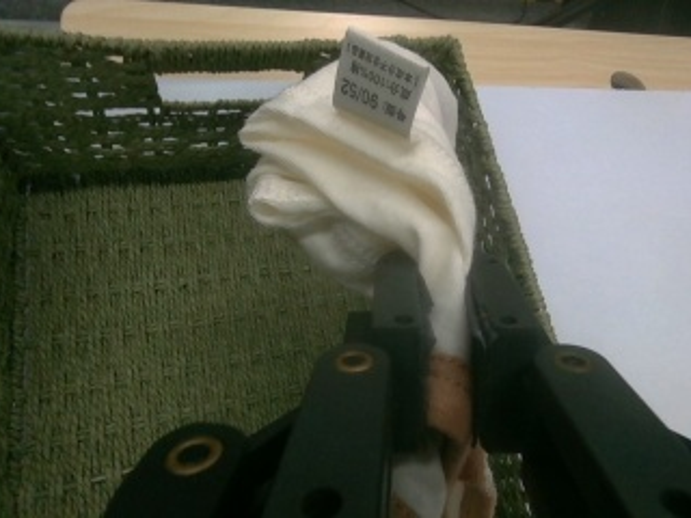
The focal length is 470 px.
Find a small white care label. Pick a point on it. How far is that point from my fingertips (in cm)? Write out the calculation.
Where the fingertips would meet: pixel (431, 290), depth: about 11.4 cm
Small white care label: pixel (383, 78), depth: about 9.7 cm
Ahead = object depth - fingertip depth = 9.7 - 11.4 = -1.7 cm
Right of the fingertips: about -1.1 cm
Down from the fingertips: about -4.5 cm
Distance = sqrt(ahead^2 + right^2 + down^2) = sqrt((-1.7)^2 + (-1.1)^2 + (-4.5)^2) = 4.9 cm
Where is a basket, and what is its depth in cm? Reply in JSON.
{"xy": [137, 318], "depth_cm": 27.7}
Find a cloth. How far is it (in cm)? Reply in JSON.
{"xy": [361, 188], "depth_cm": 9.9}
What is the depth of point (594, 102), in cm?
46.8
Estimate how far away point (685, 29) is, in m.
1.350
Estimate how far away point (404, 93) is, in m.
0.097
